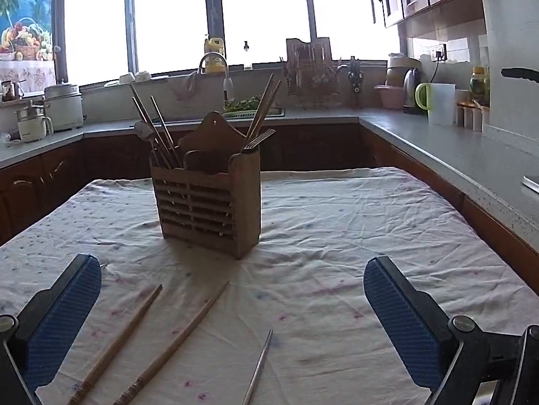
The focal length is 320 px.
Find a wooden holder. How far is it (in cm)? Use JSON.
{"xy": [213, 212], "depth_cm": 40.9}
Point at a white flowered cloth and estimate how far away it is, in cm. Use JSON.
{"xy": [336, 397], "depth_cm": 18.0}
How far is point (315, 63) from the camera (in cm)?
166.0
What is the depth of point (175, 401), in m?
0.191
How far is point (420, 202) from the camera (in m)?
0.493
